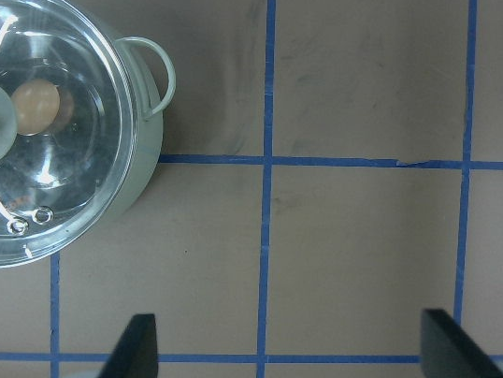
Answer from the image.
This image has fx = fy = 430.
Query: Teleop question: on the wrist feed, do I drive up or down to aim at the pot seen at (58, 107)?
Result: up
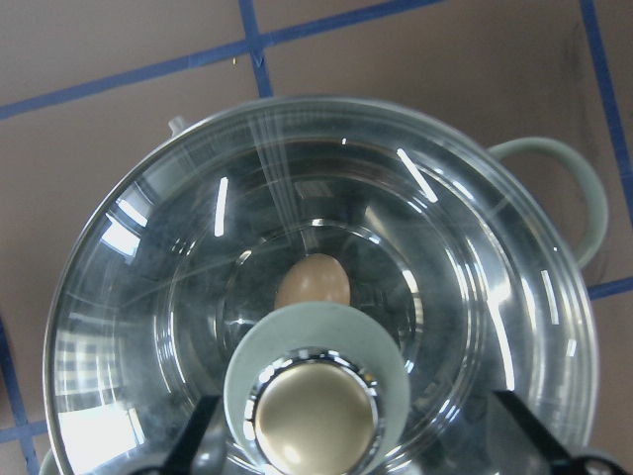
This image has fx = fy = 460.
Query: Teleop question: on the wrist feed, do I drive up or down to aim at the pot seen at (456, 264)?
Result: up
